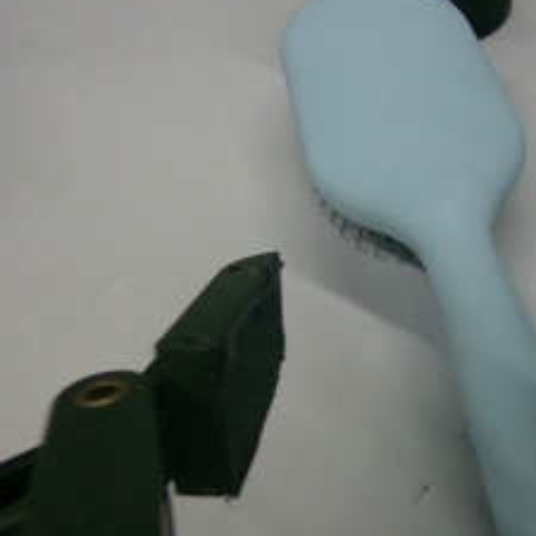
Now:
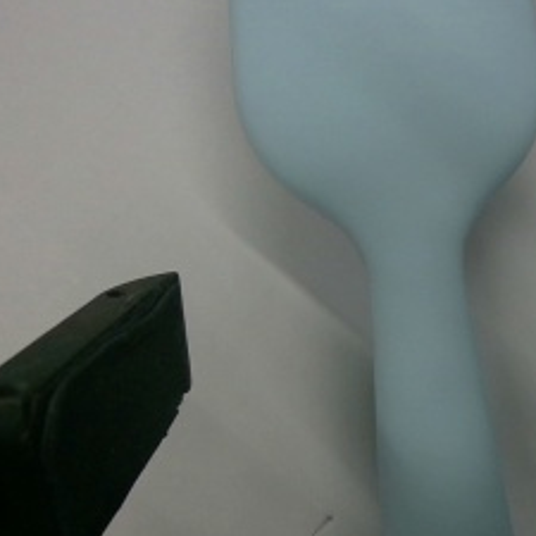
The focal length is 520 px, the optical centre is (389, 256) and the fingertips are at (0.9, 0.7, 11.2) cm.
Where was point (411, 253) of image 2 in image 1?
[452, 237]
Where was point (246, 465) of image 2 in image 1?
[341, 454]
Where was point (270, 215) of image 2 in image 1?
[323, 257]
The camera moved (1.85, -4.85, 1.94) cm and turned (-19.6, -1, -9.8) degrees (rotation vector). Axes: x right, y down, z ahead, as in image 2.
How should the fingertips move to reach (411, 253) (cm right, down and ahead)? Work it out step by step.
Match in image 1: (452, 237)
Lens distortion: small
Without the rotation = (452, 237) rotated by (19.6, 1, 9.8) degrees = (485, 63)
Disparity in y = 63 - 253 = -190 px
Pixels from centre = 63 - 256 = -193 px
Depth = (focal length * move down - pixels from centre * move ahead) / disparity = (520 * (-4.85) - (-193) * 1.94) / (-190) = (-2522 - (-374.42)) / (-190) = -2147.58 / (-190) = 11.3 cm
Right of the camera = (x - centre x) * depth / focal length = (411 - 389) * 11.3 / 520 = 0.5 cm
Down from the camera = (y - centre y) * depth / focal length = (253 - 256) * 11.3 / 520 = -0.1 cm
From the fingertips = (right, down, depth) - fingertips = (0.5, -0.1, 11.3) - (0.9, 0.7, 11.2) = (-0.4, -0.8, 0.1) cm
Would closing now pinch that exact spot? yes
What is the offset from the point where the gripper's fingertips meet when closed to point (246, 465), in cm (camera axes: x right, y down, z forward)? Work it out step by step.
Match in image 1: (341, 454)
Lens distortion: small
Without the rotation = (341, 454) rotated by (19.6, 1, 9.8) degrees = (337, 259)
Disparity in y = 259 - 465 = -206 px
Pixels from centre = 259 - 256 = 3 px
Depth = (focal length * move down - pixels from centre * move ahead) / disparity = (520 * (-4.85) - 3 * 1.94) / (-206) = (-2522 - 5.82) / (-206) = -2527.82 / (-206) = 12.3 cm
Right of the camera = (x - centre x) * depth / focal length = (246 - 389) * 12.3 / 520 = -3.4 cm
Down from the camera = (y - centre y) * depth / focal length = (465 - 256) * 12.3 / 520 = 4.9 cm
From the fingertips = (right, down, depth) - fingertips = (-3.4, 4.9, 12.3) - (0.9, 0.7, 11.2) = (-4.3, 4.2, 1.1) cm
Would closing now pinch that exact spot? no
